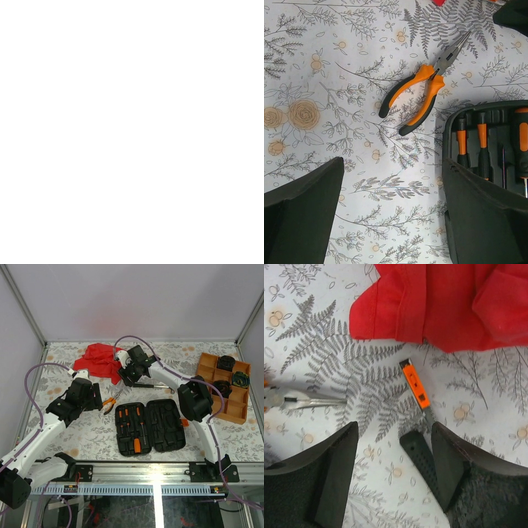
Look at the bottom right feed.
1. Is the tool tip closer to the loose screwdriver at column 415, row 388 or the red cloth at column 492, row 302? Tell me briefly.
Looks like the loose screwdriver.
